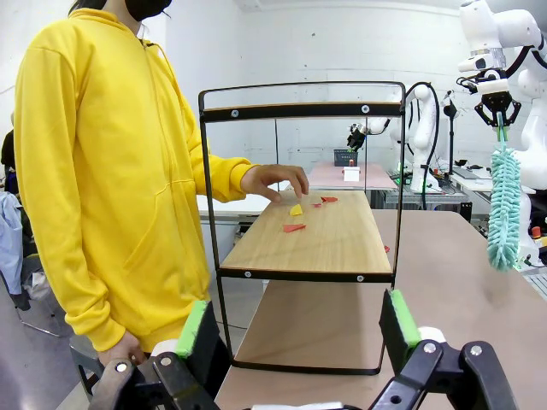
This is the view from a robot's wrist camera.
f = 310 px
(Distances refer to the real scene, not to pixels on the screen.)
Query: The spot at (x=478, y=153) from the spot at (x=224, y=26), distance?
Result: 3.25 m
Query: How far is the spot at (x=161, y=326) away from the spot at (x=336, y=37)?
Result: 3.53 m
Query: Going by depth from the camera, is the spot at (x=493, y=55) the nearer one relative to the spot at (x=424, y=89)? True or false?
Result: True
Query: I want to know how far the spot at (x=224, y=26) is from the camera.
Result: 2.68 m
Query: camera to the spot at (x=423, y=172) distance pls
Result: 1.89 m
Query: Quick one: depth of the spot at (x=478, y=153)?
Result: 3.19 m
